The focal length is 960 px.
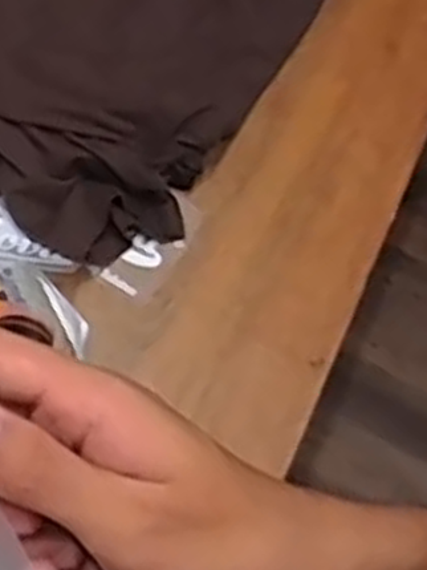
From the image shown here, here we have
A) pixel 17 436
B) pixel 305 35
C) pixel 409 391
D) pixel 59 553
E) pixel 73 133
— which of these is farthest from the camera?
pixel 409 391

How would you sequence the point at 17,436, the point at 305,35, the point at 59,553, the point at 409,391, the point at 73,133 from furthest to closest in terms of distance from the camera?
the point at 409,391 > the point at 305,35 > the point at 73,133 > the point at 59,553 > the point at 17,436

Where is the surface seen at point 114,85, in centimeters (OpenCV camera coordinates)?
(-8.9, -18.0, 85.6)

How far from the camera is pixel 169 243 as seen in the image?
2.812 ft

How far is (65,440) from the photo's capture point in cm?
28.9

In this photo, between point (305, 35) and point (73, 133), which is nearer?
point (73, 133)

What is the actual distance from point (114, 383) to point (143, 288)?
0.554 metres

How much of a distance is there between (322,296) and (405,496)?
88.2 cm

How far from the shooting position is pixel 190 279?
853mm

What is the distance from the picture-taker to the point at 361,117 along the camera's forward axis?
38.17 inches

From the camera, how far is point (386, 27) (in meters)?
0.989

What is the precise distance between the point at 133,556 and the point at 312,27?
0.782 meters

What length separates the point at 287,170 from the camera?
916 mm

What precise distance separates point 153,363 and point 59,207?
6.19 inches

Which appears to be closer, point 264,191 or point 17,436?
point 17,436

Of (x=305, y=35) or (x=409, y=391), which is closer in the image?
(x=305, y=35)

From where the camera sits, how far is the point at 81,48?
868 millimetres

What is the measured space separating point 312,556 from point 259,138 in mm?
645

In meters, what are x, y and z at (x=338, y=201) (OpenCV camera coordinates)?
(0.117, -0.079, 0.921)

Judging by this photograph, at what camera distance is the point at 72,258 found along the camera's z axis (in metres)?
0.822

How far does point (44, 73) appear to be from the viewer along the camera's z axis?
0.839 m

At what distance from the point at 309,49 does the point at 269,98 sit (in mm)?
77

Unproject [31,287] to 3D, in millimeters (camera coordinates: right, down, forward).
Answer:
(-150, 3, 785)
